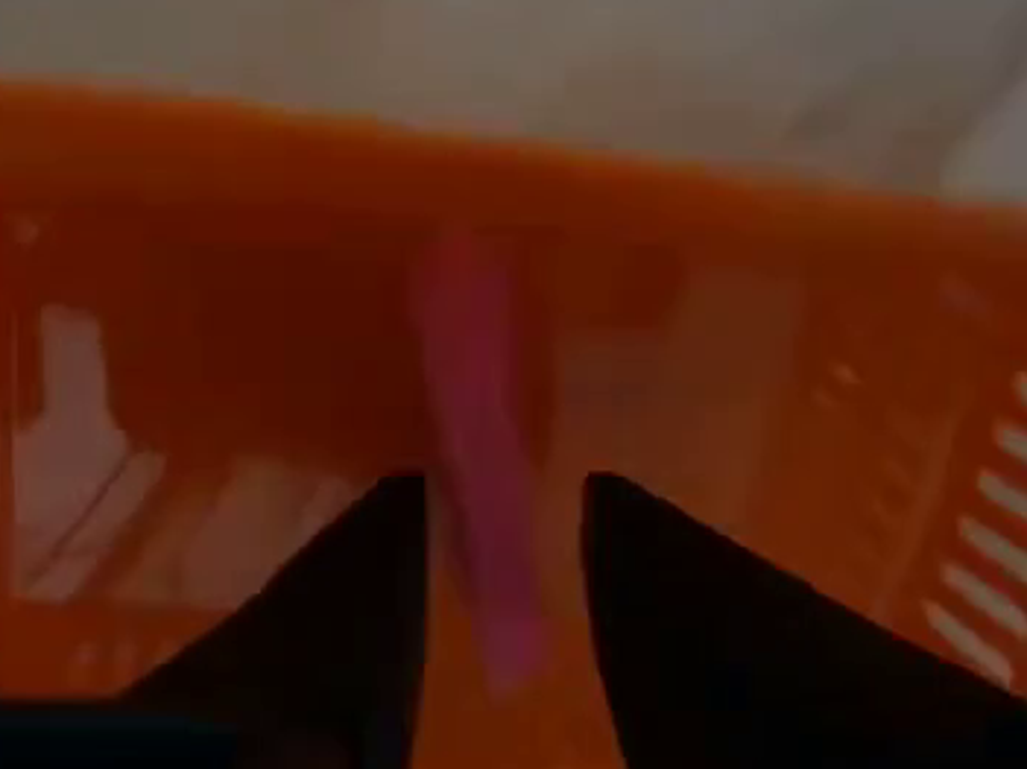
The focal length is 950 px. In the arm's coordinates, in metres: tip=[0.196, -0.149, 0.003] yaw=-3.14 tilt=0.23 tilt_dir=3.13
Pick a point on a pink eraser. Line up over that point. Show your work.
Pink eraser: pixel (472, 454)
Spot straight below the gripper: (487, 473)
Offset right in the picture ≈ -0.002 m
Offset up in the picture ≈ 0.002 m
Picture right, in the arm's axes = (cos(yaw), sin(yaw)) = (cos(-3.14), sin(-3.14)) = (-1.000, -0.002)
Picture up, in the arm's axes = (-sin(yaw), cos(yaw)) = (0.002, -1.000)
Move = offset right * picture right + offset up * picture up = -0.002 * (-1.000, -0.002) + 0.002 * (0.002, -1.000) = (0.002, -0.002) m
Target = tip + move = (0.196, -0.149) + (0.002, -0.002) = (0.198, -0.151) m
Length of the move = sqrt(0.002^2 + (-0.002)^2) = 0.003 m
Lined up before the move (within 0.02 m)? 0.003 < 0.02, so yes
